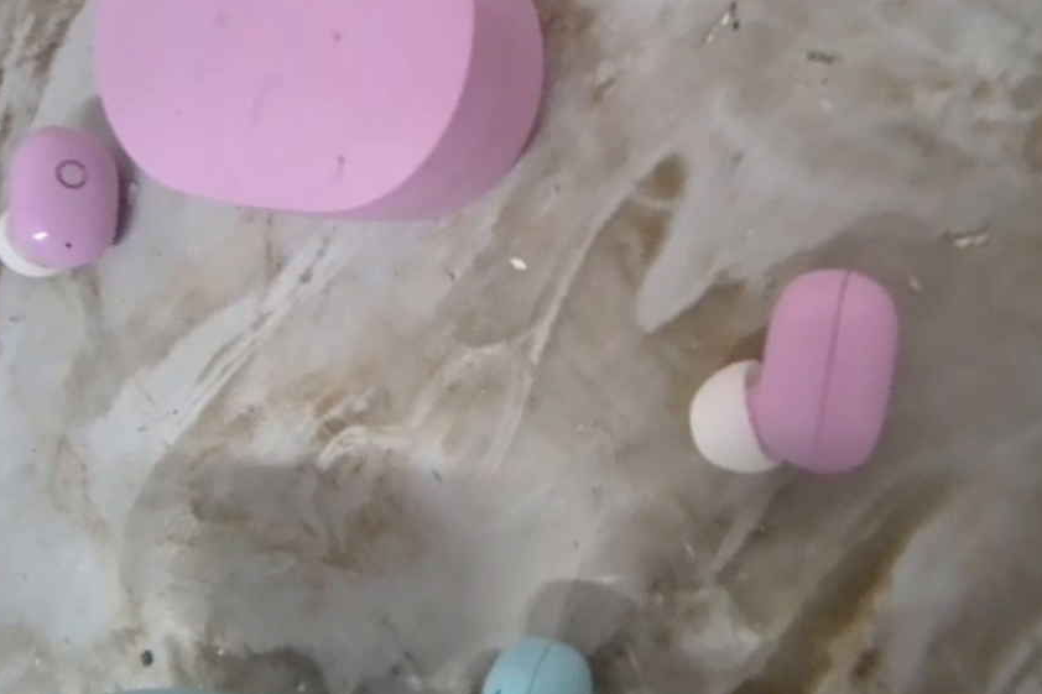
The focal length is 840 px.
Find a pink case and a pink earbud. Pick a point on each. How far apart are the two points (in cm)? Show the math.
Pink case: pixel (313, 6), depth ≈ 9.5 cm
Pink earbud: pixel (801, 403), depth ≈ 9.0 cm
Difference across the image ≈ 6.9 cm
Depth difference = 9.5 - 9.0 = 0.5 cm
Total distance = √(difference across the image² + depth difference²) = √(6.9² + 0.5²) = 6.9 cm
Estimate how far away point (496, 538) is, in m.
0.12
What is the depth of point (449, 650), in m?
0.12
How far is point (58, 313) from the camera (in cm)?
15.1
